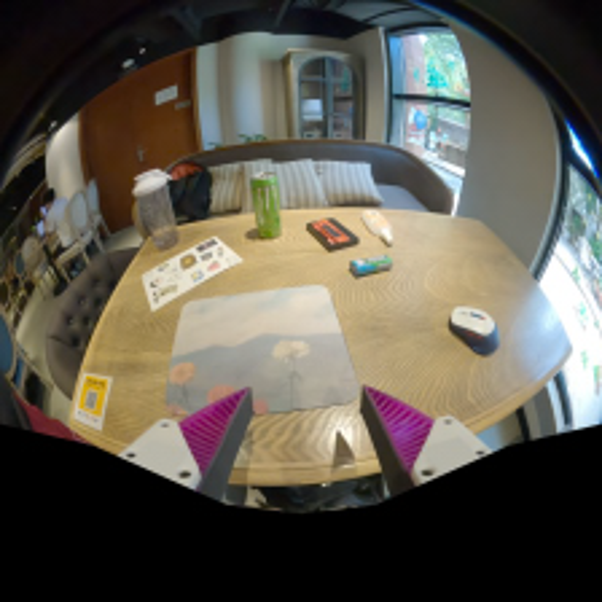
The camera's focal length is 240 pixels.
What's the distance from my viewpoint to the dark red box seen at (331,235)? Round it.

Depth: 20 in.

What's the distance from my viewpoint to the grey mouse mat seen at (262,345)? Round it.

Depth: 13 in.

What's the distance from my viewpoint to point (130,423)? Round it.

Depth: 9 in.

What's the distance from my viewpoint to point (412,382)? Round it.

Depth: 11 in.

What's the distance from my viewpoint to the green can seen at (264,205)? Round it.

Depth: 19 in.

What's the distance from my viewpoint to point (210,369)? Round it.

Depth: 12 in.

